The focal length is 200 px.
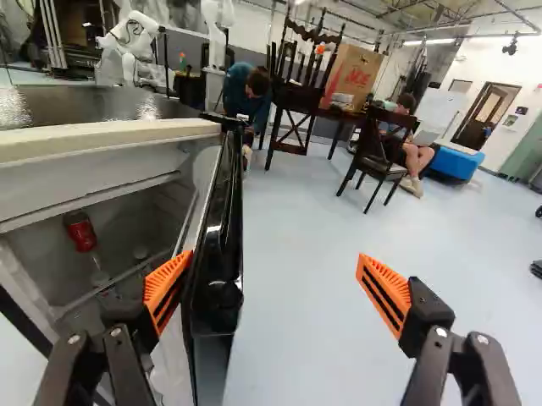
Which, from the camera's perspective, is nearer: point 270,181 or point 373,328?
point 373,328

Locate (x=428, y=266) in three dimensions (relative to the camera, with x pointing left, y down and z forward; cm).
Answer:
(-113.5, 41.6, 152.6)

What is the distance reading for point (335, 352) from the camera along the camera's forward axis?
0.887 metres

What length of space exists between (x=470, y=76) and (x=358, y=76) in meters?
5.506

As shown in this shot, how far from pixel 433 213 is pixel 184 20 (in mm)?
4661

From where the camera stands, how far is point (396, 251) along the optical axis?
62.64 inches

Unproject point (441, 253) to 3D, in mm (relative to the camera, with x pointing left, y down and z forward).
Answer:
(-1381, 351, 1709)

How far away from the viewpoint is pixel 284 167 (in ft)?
8.434

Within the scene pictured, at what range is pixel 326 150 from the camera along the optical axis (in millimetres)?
3738

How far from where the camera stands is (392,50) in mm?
6272

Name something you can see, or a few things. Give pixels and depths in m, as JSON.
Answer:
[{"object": "red can", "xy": [80, 230], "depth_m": 0.530}]

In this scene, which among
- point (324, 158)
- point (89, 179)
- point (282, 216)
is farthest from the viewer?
point (324, 158)

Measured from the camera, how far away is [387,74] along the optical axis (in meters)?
6.431

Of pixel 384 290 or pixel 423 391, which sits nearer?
pixel 423 391

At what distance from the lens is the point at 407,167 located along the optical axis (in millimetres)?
2748

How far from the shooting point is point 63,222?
52.1cm

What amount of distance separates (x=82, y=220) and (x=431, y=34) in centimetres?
878.4

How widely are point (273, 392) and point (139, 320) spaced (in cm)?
86.1
